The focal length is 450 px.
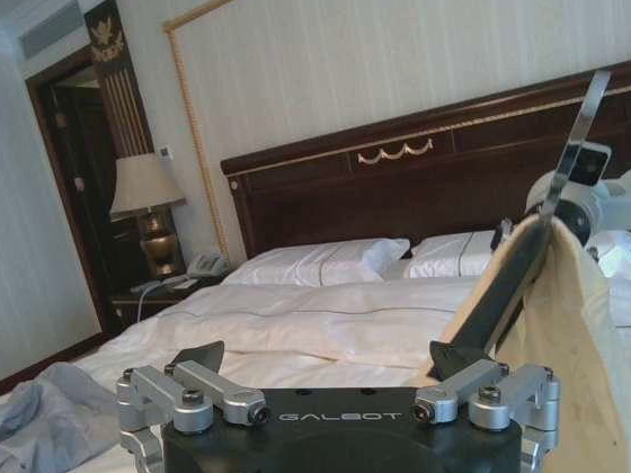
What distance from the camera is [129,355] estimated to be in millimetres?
1495

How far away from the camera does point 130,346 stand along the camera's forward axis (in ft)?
5.166

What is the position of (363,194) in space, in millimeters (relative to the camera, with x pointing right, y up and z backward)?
(227, 200, -2133)

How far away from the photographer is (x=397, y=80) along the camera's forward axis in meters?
1.974

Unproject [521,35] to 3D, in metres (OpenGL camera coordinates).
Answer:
(0.777, 0.761, -1.711)

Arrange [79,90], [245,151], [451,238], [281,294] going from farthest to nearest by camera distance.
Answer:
[79,90]
[245,151]
[451,238]
[281,294]

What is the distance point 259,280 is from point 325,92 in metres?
0.949

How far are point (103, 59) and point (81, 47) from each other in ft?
0.846

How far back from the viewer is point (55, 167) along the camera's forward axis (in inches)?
133.48

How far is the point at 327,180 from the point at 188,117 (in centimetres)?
97.3

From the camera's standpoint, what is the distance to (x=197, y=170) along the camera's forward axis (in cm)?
265.5

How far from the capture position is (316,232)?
2.312 meters

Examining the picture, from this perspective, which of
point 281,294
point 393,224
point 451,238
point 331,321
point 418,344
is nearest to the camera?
point 418,344

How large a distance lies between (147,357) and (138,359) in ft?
0.098

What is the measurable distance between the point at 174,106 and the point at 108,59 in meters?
0.597

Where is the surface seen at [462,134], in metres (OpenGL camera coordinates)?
(0.604, 0.419, -1.853)

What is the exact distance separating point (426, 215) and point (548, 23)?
0.853m

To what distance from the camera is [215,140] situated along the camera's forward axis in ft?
8.306

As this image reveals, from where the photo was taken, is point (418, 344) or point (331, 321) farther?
point (331, 321)

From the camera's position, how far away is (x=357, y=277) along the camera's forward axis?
1.780m

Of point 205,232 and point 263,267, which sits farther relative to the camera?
point 205,232

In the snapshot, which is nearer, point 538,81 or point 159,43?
point 538,81

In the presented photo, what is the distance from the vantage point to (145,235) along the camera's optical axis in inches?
103.04
